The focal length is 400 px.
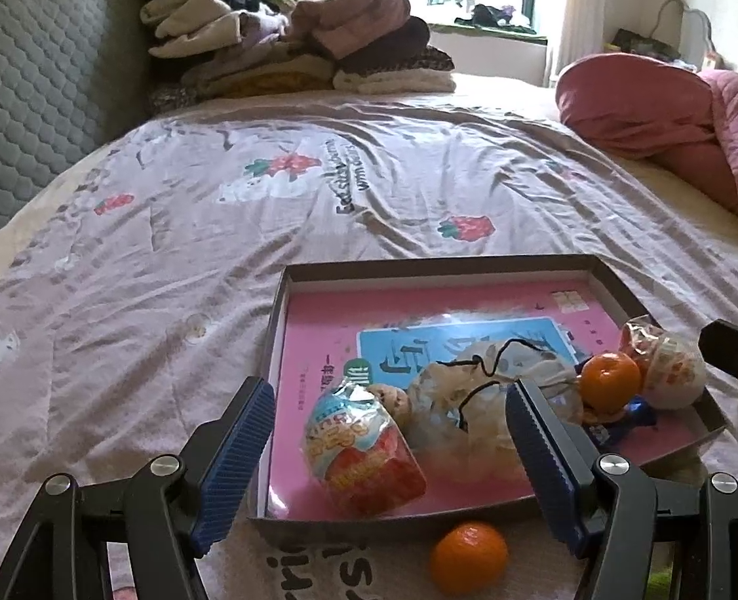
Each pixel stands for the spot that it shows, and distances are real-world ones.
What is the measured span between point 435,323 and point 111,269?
1.130 feet

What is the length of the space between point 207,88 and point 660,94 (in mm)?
1250

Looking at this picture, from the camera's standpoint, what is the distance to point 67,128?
686 millimetres

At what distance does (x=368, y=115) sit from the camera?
2.576ft

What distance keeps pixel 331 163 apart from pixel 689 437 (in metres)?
0.564

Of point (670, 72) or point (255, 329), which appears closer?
point (255, 329)

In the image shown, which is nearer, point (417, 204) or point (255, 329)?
point (255, 329)

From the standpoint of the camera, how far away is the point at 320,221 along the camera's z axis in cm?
45.7

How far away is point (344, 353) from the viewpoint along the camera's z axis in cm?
30.7

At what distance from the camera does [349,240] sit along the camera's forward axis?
1.422 ft

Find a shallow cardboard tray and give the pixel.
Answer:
(434, 267)

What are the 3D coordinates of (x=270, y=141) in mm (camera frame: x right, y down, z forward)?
(-177, -275, 661)

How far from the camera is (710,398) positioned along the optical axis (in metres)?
0.206

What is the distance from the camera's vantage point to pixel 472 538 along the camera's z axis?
16.1 cm

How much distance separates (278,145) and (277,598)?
2.119ft

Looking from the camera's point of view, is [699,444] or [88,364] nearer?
[699,444]

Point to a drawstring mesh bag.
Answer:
(466,412)

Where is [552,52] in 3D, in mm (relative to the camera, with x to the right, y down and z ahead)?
(1337, -1825, 2356)

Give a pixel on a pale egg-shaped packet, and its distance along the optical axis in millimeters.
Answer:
(670, 366), 214 millimeters

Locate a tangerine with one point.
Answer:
(611, 380)

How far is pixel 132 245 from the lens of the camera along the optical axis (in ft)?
1.355
